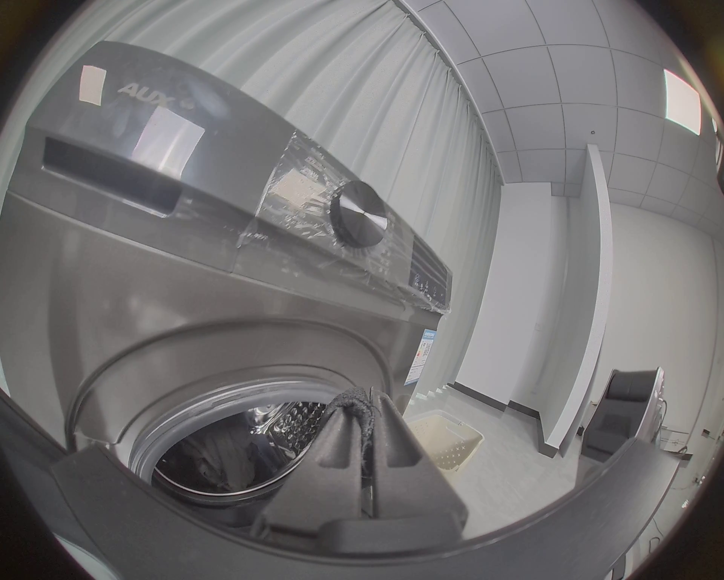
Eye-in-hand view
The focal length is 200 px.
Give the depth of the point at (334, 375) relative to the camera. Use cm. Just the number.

21.9

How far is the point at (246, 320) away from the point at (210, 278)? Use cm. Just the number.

4.1

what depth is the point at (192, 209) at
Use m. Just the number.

0.089

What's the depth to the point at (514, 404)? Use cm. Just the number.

178.8

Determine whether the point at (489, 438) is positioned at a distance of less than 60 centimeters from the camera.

no

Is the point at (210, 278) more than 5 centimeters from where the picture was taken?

yes

